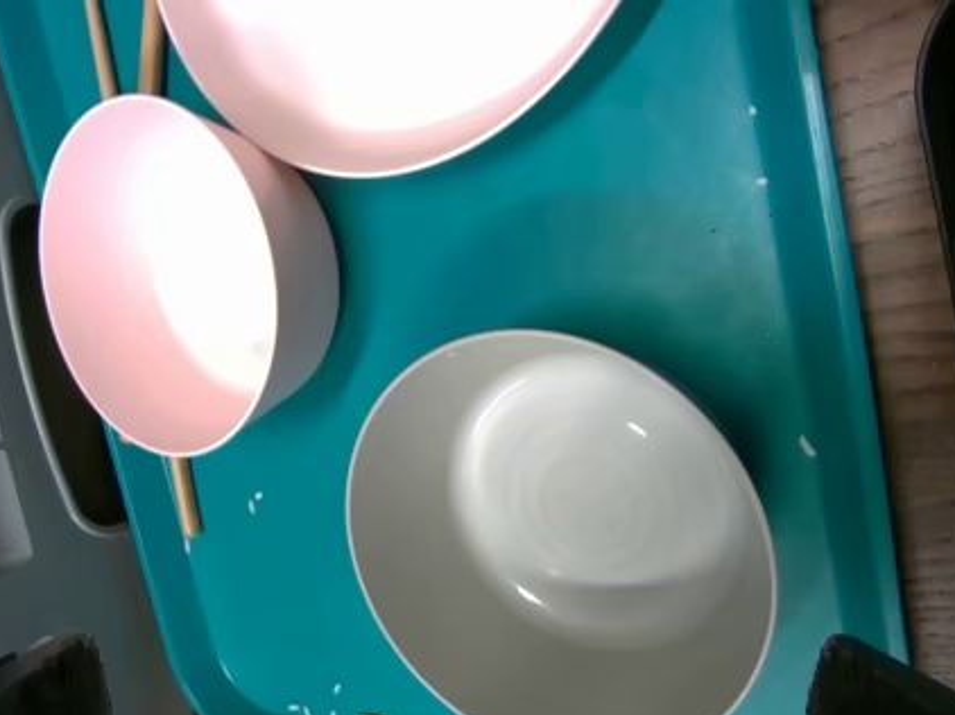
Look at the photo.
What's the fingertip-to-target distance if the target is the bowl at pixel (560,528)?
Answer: 14.3 cm
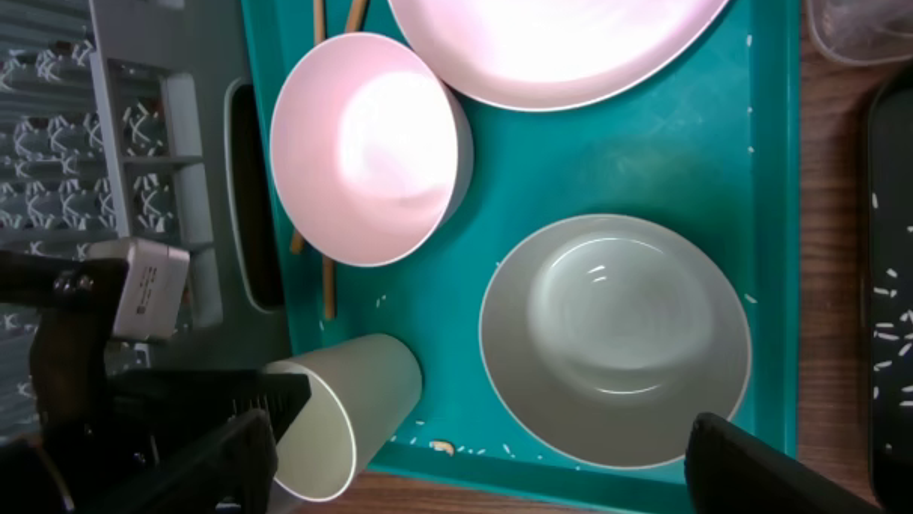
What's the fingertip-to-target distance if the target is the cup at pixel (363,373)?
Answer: 18.9 cm
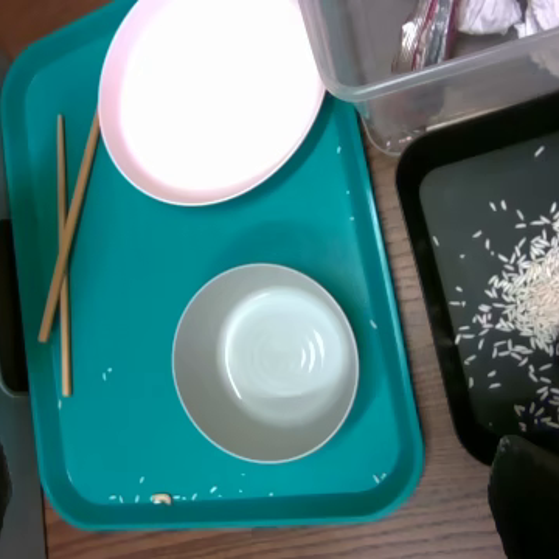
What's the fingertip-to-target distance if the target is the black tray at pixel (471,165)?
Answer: 27.1 cm
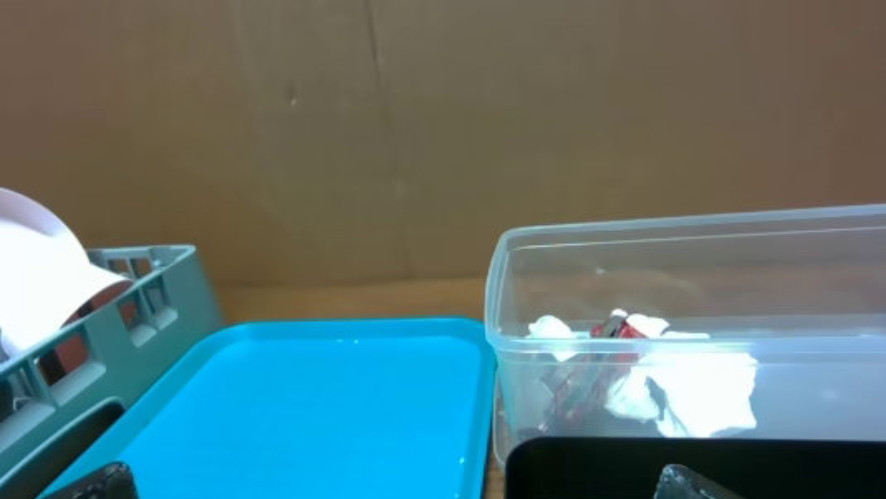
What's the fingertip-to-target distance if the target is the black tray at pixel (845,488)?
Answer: 30.1 cm
